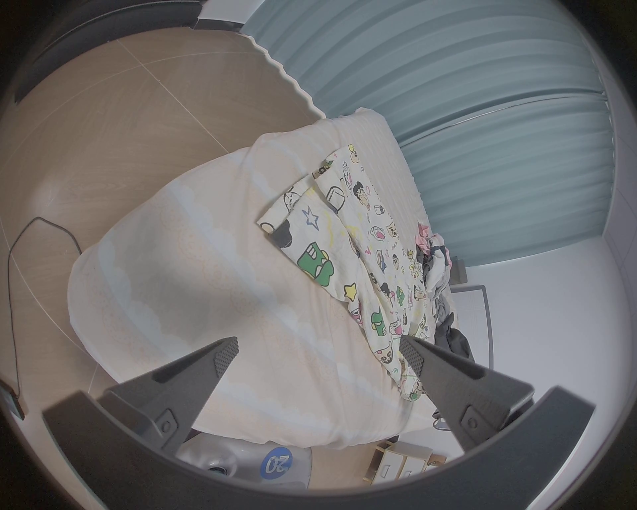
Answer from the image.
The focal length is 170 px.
[request] Say the depth of pixel 410,327. In inches, please. Leave out the unit.
[reply] 15.7
[request] Determine whether pixel 265,158 is positioned farther from the camera than pixel 410,178. Yes or no?
[reply] no
[request] Compared to pixel 247,328, how much farther from the lens is pixel 401,271 in inches? Leave out the unit.
[reply] 12.1
[request] Looking at this photo, is pixel 322,326 or pixel 380,146 farther from where the picture was taken?
[reply] pixel 380,146
[request] What is the distance between pixel 410,327 and pixel 410,178, measured point to point in inches? Leave out the unit.
[reply] 38.5
